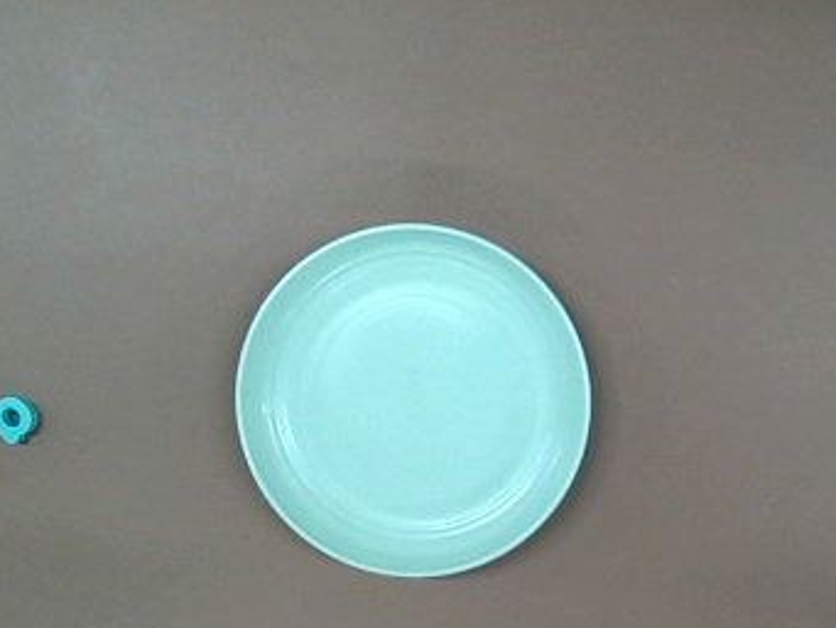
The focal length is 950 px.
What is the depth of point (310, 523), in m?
0.547
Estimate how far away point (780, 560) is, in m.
0.559
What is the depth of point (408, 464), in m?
0.552
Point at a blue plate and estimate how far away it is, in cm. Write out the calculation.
Pixel: (413, 379)
Edge pixels: (236, 401), (589, 401)
Size in pixels = 589 - 236 = 353 px
True size ≈ 19.9 cm
Depth = focal length · true size / size in pixels = 950 · 19.9 / 353 = 53.6 cm
